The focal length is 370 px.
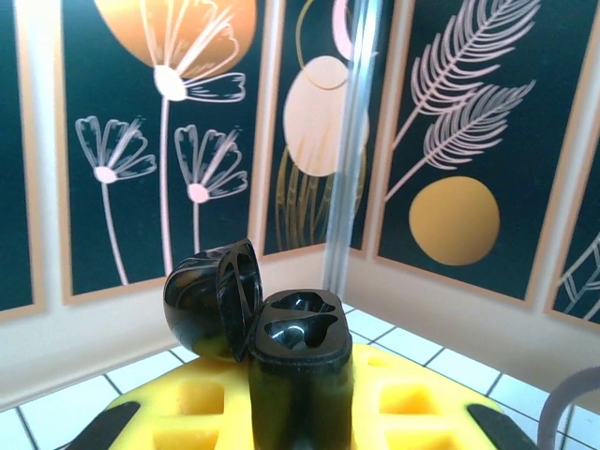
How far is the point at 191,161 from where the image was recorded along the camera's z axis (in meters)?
0.588

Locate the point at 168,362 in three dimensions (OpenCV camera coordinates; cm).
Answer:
(-19.6, 20.4, 55.7)

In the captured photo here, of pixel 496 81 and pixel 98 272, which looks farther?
pixel 496 81

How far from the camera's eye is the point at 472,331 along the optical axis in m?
0.729

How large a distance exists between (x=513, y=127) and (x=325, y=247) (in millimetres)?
465

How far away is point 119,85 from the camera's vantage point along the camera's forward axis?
485mm

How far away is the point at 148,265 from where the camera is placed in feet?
1.884

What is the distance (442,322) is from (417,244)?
0.169m

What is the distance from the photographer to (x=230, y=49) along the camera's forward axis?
1.951 feet

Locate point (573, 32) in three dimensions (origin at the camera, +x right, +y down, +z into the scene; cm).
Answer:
(43.5, -30.8, 58.1)

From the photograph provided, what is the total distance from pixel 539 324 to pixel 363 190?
43.7 centimetres

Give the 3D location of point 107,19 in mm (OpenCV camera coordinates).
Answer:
(-238, -259, 457)

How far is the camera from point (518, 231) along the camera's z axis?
2.171ft

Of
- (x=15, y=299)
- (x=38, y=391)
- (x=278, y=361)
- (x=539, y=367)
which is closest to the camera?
(x=278, y=361)

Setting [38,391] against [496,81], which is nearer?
[38,391]

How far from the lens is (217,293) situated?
0.226 ft

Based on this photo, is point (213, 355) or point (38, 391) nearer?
point (213, 355)

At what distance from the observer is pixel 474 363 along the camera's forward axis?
0.648m

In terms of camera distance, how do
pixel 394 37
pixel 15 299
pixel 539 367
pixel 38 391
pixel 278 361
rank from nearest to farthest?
pixel 278 361, pixel 15 299, pixel 38 391, pixel 539 367, pixel 394 37

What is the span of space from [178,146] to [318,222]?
0.395 metres

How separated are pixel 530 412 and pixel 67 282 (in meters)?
0.675

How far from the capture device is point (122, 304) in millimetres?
555

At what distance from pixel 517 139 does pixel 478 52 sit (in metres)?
0.176
